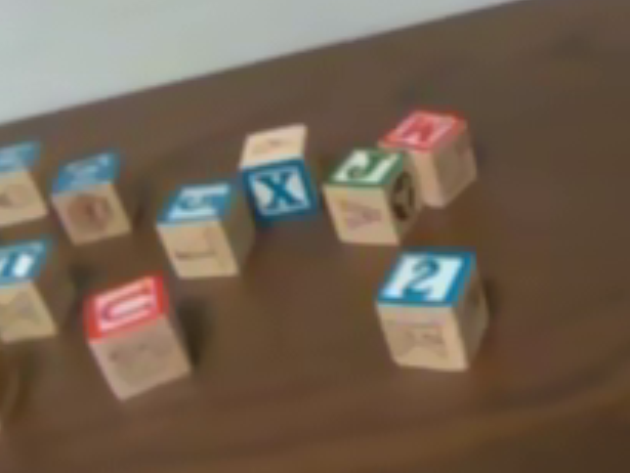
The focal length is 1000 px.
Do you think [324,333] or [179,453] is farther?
[324,333]

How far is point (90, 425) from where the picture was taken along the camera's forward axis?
0.393 meters

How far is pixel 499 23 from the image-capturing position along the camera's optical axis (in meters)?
0.583

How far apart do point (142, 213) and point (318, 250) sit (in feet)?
0.368

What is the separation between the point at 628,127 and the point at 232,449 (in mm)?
234

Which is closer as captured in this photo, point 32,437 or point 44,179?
point 32,437

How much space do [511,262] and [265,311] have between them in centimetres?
10.2

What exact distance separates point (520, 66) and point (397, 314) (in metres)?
0.231

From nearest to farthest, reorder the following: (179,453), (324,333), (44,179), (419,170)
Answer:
1. (179,453)
2. (324,333)
3. (419,170)
4. (44,179)

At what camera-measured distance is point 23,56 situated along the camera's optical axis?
63.3 centimetres

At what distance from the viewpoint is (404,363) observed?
0.368 meters

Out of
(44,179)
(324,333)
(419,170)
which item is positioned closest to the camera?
(324,333)

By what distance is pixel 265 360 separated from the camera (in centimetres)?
39.5

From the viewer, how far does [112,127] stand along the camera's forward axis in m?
0.607

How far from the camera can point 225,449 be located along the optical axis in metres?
0.361

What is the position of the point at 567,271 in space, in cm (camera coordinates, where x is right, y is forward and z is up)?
(9.9, 38.5, -1.4)

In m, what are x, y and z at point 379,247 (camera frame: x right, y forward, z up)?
(0.029, 0.431, -0.004)

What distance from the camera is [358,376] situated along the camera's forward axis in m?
0.371

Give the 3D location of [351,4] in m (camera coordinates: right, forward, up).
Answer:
(0.024, 0.609, 0.144)

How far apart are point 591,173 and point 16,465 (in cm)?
25.8

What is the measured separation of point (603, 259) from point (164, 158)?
0.263 metres

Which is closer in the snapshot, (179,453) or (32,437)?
(179,453)

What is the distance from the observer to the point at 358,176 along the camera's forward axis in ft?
1.393
